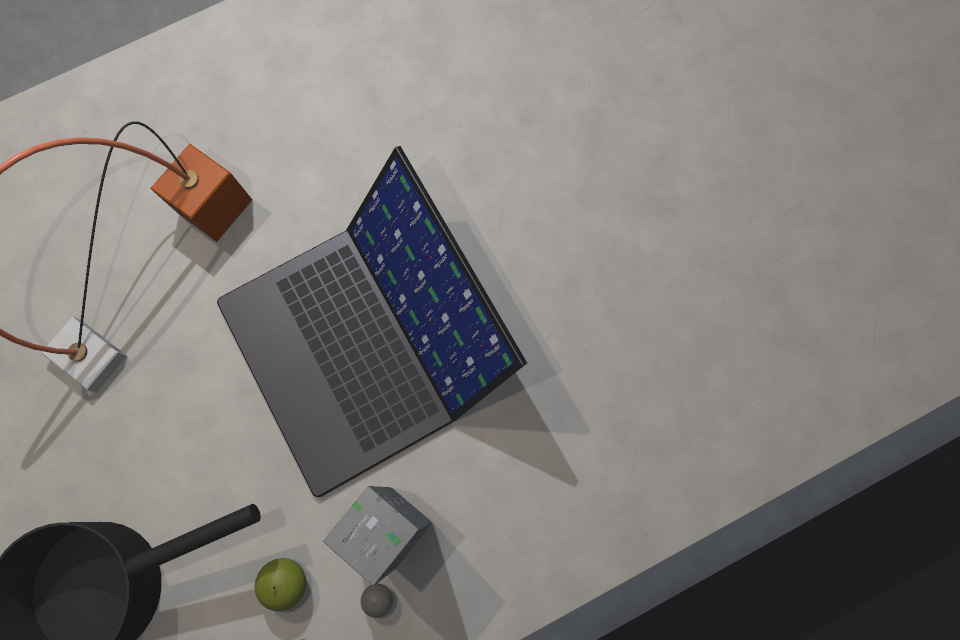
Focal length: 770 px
Report the depth value at the ball at pixel (376, 600).
Options: 0.493 meters | 0.928 meters | 0.262 meters

0.928 meters

need distance the ball at pixel (376, 600) to the laptop at pixel (371, 335)
Options: 0.599 meters | 0.335 meters

0.335 meters

What distance is the box at pixel (377, 532) from the camera at?
Options: 1.569 meters | 0.795 meters

0.795 meters

How much distance separates the camera from the laptop at pixel (371, 335)?
Options: 1.028 meters | 1.444 meters

1.028 meters

For this photo, is the point at (257, 587) or the point at (792, 505) closer to the camera?
Options: the point at (792, 505) | the point at (257, 587)

the point at (257, 587)

